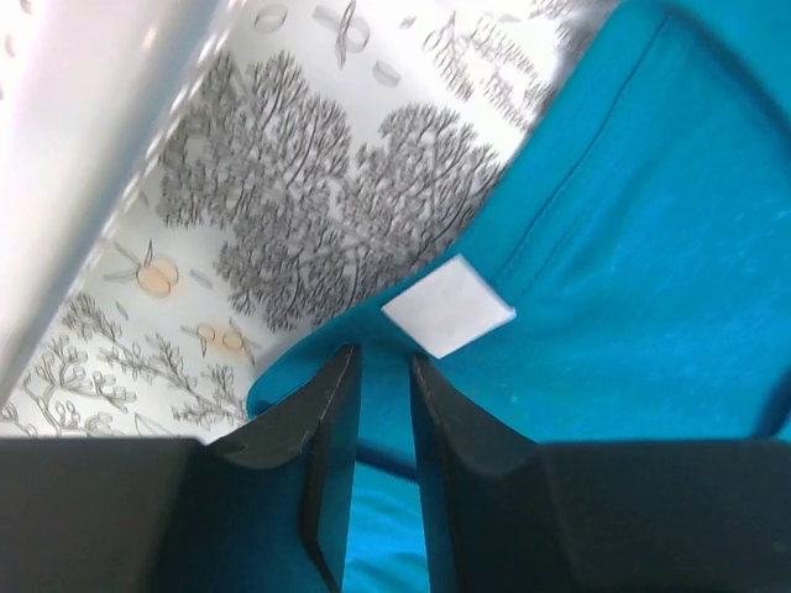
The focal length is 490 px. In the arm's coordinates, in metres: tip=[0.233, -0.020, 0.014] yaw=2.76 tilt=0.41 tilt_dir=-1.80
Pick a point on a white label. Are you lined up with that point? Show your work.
White label: pixel (451, 308)
Spot straight below the gripper: (381, 359)
Gap right in the image ≈ 0.020 m
Gap up in the image ≈ 0.020 m
Image right, in the arm's axes = (cos(yaw), sin(yaw)) = (cos(2.76), sin(2.76)) = (-0.928, 0.372)
Image up, in the arm's axes = (-sin(yaw), cos(yaw)) = (-0.372, -0.928)
Move = gap right * image right + gap up * image up = 0.020 * (-0.928, 0.372) + 0.020 * (-0.372, -0.928) = (-0.026, -0.011) m
Goal = tip + move = (0.233, -0.020) + (-0.026, -0.011) = (0.207, -0.031) m
Length of the move = sqrt((-0.026)^2 + (-0.011)^2) = 0.028 m
Lined up (within 0.02 m)? 0.028 >= 0.02, so no
